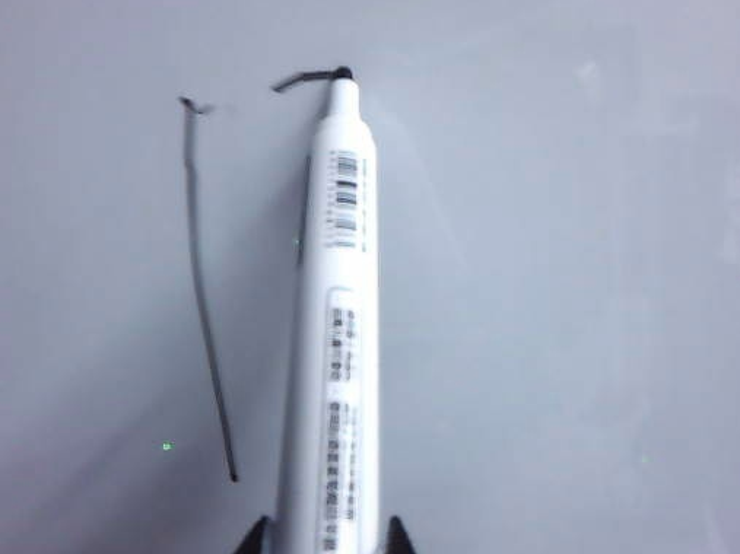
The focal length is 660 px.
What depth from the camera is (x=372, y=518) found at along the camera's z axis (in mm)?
92

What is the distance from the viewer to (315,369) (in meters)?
0.103

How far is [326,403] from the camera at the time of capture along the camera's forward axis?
100 mm

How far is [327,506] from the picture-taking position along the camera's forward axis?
91mm

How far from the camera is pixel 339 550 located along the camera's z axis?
8.6 cm

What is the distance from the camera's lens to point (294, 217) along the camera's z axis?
151 millimetres

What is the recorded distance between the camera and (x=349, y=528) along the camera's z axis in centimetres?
8.9
